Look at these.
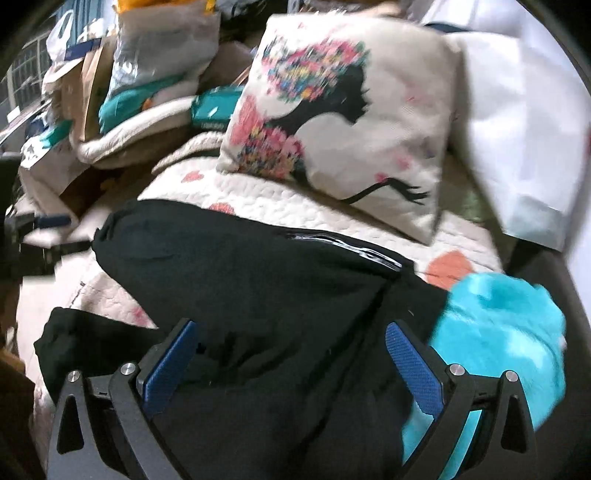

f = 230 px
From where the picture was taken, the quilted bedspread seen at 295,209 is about 32.6 centimeters away.
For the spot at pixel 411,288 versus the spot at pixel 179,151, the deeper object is the spot at pixel 179,151.
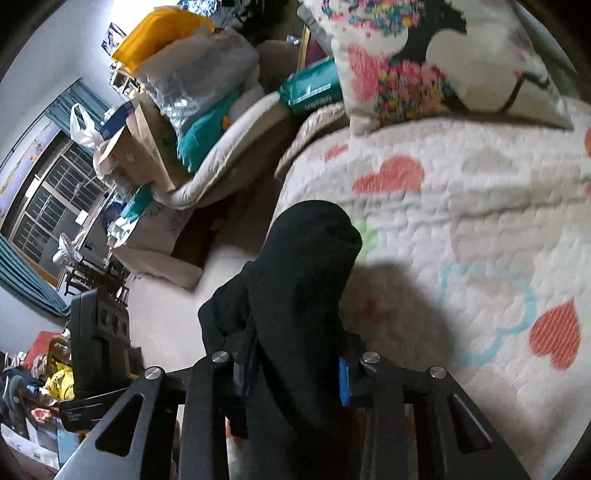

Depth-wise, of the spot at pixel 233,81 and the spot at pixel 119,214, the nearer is the spot at pixel 233,81.
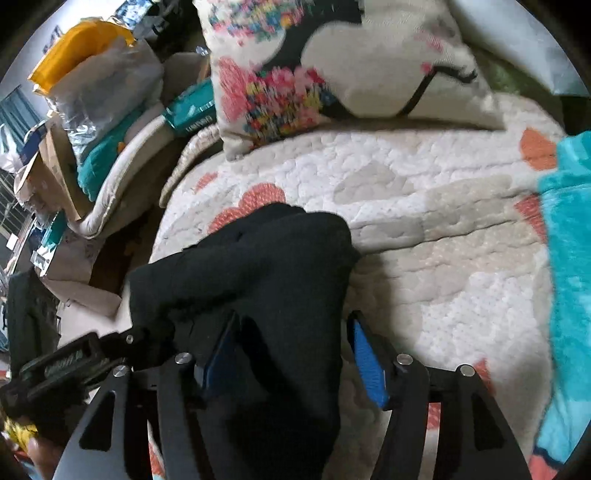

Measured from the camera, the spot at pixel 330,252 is 12.6 centimeters away.
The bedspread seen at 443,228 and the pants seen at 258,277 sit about 13.6 centimeters from each other.
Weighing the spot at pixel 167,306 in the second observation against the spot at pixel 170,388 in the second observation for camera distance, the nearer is the spot at pixel 170,388 in the second observation.
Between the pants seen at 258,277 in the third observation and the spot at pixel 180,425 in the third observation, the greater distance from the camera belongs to the pants seen at 258,277 in the third observation.
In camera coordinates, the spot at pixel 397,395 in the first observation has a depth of 15.4 centimeters.
